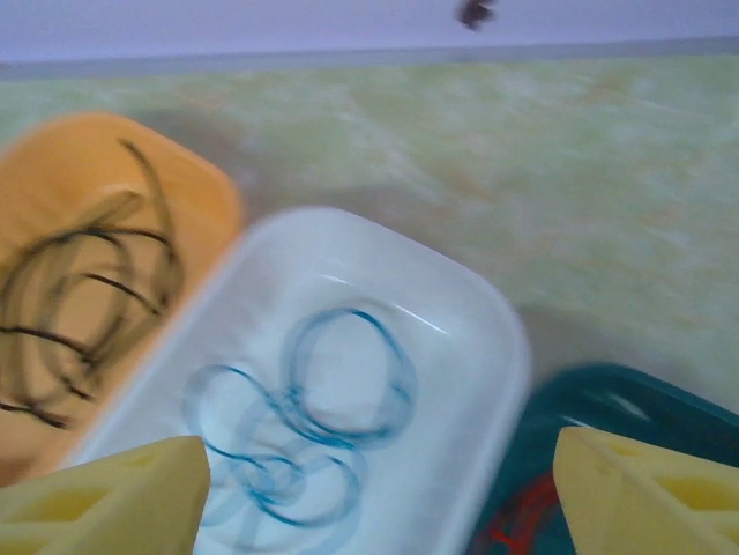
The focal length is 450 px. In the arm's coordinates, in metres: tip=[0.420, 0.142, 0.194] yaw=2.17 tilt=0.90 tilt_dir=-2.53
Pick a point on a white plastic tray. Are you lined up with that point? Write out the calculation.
White plastic tray: at (456, 348)
Going straight down, the gripper lands at: (388, 484)
Error right in the picture ≈ 0.044 m
Error up in the picture ≈ 0.073 m
Picture right, in the arm's axes = (cos(yaw), sin(yaw)) = (cos(2.17), sin(2.17)) = (-0.564, 0.826)
Picture up, in the arm's axes = (-sin(yaw), cos(yaw)) = (-0.826, -0.564)
Move = error right × picture right + error up × picture up = 0.044 × (-0.564, 0.826) + 0.073 × (-0.826, -0.564) = (-0.085, -0.005) m
Target = tip + move = (0.420, 0.142) + (-0.085, -0.005) = (0.335, 0.137) m
Length of the move = √((-0.085)² + (-0.005)²) = 0.085 m
Lined up (within 0.02 m)? 0.085 ≥ 0.02, so no
